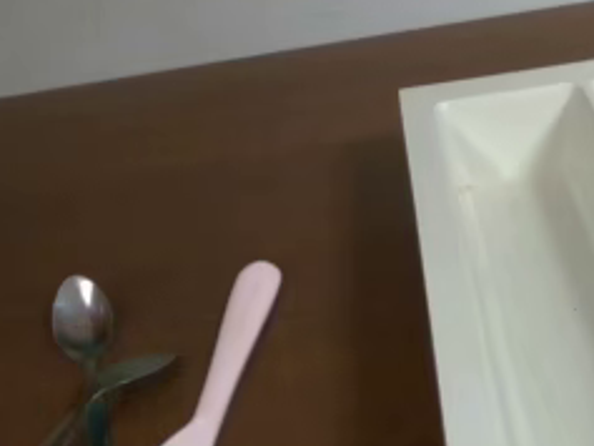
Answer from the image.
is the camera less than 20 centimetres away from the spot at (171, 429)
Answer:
no
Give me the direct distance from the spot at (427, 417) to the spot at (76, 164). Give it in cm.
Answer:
31.1 centimetres
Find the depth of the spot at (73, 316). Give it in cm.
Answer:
38.4 centimetres
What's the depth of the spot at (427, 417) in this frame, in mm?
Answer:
316 millimetres
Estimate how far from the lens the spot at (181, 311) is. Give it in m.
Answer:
0.397 metres
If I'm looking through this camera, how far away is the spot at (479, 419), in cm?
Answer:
25.6 centimetres
